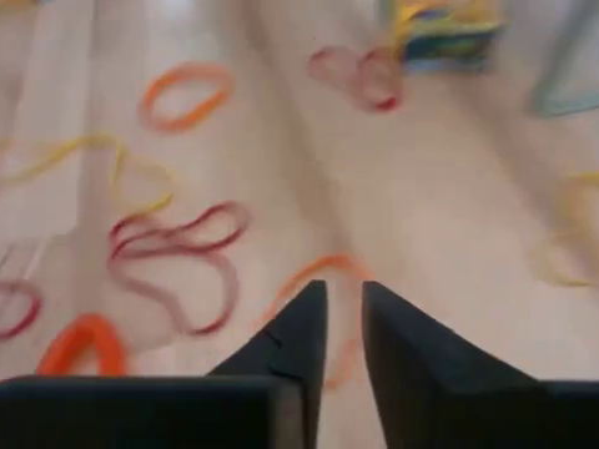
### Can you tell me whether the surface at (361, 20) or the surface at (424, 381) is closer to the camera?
Going with the surface at (424, 381).

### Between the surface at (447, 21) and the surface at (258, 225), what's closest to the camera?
The surface at (258, 225).

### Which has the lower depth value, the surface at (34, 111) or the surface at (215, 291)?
That's the surface at (215, 291).

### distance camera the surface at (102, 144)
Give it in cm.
26.3 cm, roughly.

